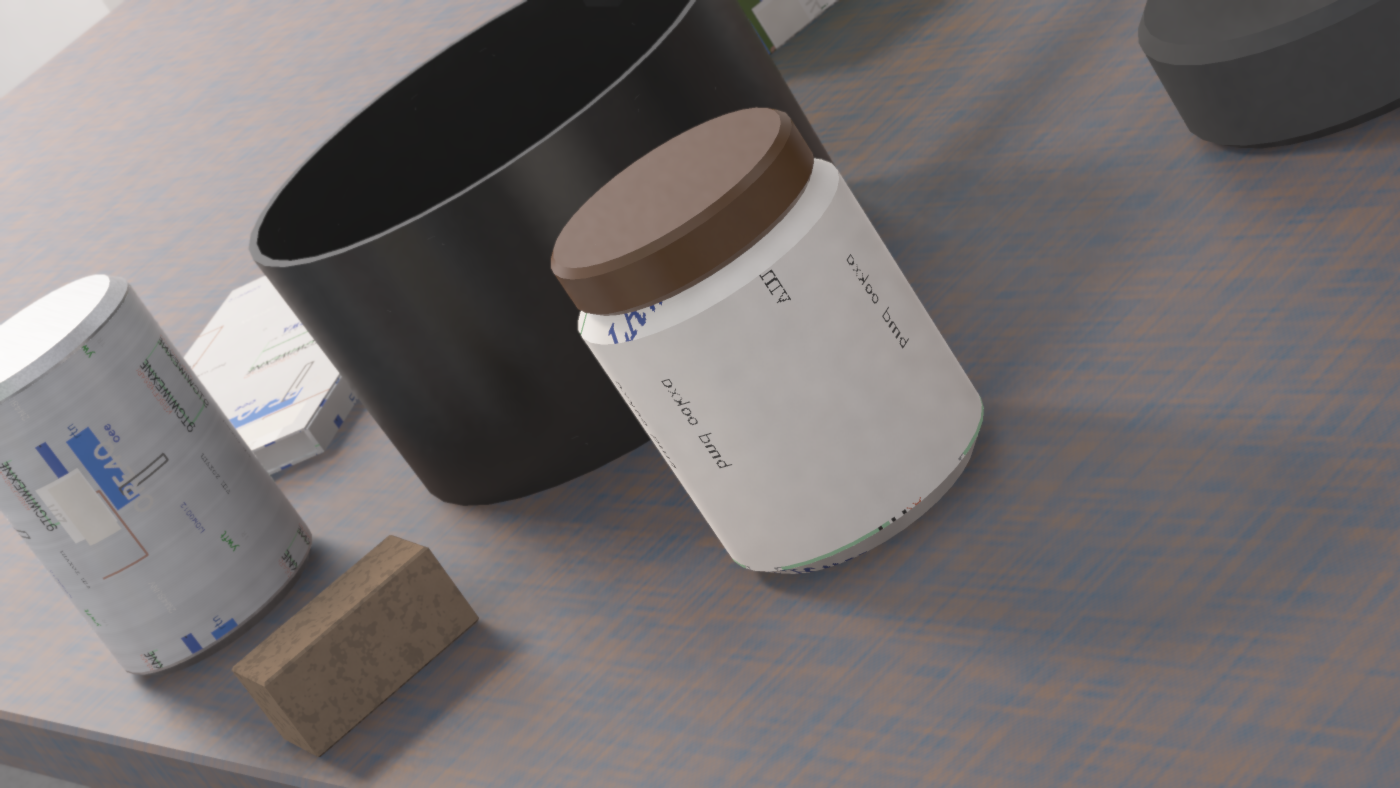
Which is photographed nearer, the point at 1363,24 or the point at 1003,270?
the point at 1363,24

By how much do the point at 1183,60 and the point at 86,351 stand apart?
0.340 metres

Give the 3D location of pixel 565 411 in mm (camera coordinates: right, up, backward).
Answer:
(-40, -5, -954)

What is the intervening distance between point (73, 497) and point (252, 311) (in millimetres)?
292

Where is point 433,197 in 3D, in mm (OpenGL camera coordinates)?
(-89, 66, -1084)

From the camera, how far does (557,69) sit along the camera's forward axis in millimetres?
1081

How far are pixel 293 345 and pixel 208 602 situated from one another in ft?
0.705

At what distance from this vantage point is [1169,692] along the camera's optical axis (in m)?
0.679

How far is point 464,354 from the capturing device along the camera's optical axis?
950mm

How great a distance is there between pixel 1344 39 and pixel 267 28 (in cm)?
100.9

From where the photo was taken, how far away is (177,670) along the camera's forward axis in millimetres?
1016

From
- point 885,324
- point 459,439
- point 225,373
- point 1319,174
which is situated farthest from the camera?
point 225,373

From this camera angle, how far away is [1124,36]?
3.344 feet

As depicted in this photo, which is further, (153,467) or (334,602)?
(153,467)

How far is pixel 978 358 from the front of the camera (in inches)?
34.48

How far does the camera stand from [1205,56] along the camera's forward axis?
874 mm

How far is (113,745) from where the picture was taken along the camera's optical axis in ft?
3.286

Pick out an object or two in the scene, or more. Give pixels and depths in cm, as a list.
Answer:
- jar [768, 343]: 78.6 cm
- pot [477, 263]: 93.3 cm
